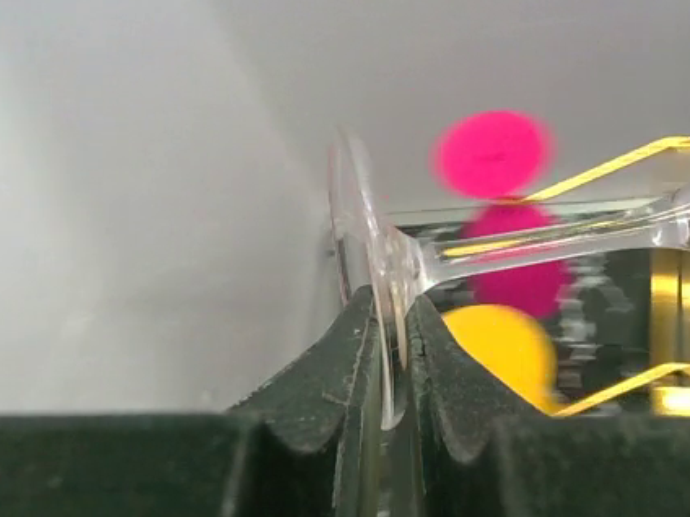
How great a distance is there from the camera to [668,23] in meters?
0.518

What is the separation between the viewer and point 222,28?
0.576m

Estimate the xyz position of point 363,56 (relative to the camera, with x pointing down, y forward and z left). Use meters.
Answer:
(-0.192, 0.596, -0.018)

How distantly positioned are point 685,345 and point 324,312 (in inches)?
18.35

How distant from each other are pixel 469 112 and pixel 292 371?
0.581 m

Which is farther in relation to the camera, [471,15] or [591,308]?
[591,308]

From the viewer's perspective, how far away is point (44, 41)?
1.263 feet

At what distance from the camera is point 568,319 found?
638 millimetres

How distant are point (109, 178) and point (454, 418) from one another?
40.3 centimetres

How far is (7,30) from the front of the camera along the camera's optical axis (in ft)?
1.184

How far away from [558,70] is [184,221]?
0.363 metres

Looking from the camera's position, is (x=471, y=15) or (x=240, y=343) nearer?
(x=471, y=15)

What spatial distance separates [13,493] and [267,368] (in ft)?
2.018

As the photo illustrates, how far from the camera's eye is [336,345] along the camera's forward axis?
0.108 m

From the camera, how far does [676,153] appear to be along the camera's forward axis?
37.7 centimetres

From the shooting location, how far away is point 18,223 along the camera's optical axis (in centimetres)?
36.5

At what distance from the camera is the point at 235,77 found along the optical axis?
0.596m

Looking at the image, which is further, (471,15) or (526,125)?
(471,15)

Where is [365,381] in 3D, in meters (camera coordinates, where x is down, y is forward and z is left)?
(0.018, 0.093, -0.003)

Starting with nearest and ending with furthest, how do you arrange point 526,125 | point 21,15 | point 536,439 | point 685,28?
point 536,439 → point 21,15 → point 526,125 → point 685,28

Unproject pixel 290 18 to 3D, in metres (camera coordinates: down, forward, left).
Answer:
(-0.216, 0.568, 0.049)

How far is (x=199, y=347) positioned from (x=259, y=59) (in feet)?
0.909

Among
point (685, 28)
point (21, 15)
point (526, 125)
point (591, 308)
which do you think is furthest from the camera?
point (591, 308)
